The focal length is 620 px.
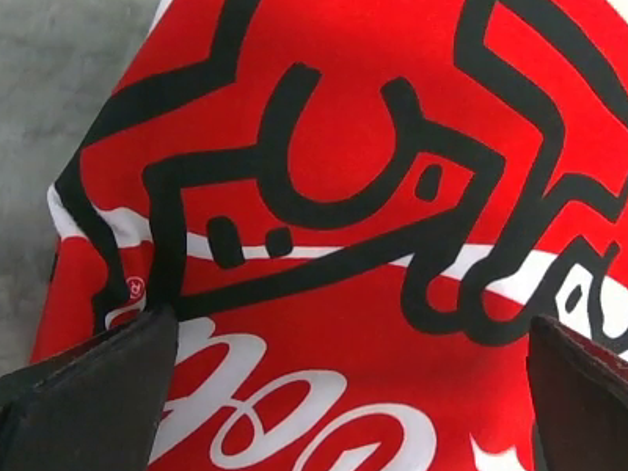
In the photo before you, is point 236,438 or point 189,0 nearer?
point 189,0

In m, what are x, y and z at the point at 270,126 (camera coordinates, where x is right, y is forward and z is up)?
(-0.009, 0.137, 0.024)

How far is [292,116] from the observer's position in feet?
0.456

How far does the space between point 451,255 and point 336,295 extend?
1.31 inches

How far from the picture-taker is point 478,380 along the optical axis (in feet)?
0.560

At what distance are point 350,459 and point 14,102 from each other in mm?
118

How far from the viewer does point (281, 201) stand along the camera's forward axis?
14.2 cm

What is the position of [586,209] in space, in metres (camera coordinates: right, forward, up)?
(0.082, 0.178, 0.008)

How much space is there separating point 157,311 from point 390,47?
0.081 metres

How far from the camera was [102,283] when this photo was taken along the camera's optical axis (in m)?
0.131

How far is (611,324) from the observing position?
194mm

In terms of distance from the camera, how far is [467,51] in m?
0.150

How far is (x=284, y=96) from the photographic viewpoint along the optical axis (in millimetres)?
137

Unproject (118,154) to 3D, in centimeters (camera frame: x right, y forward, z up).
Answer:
(-3.9, 12.9, 1.6)

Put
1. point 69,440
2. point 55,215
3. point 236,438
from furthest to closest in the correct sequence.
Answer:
point 236,438 > point 55,215 > point 69,440

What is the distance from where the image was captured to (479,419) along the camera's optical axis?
0.174m

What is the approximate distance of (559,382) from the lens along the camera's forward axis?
0.118m

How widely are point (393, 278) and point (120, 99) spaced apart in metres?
0.076

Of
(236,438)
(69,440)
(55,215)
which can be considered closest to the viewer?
(69,440)

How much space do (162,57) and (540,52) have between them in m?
0.095

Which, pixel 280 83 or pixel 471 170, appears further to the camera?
pixel 471 170

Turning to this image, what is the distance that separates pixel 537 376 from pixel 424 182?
0.054 m
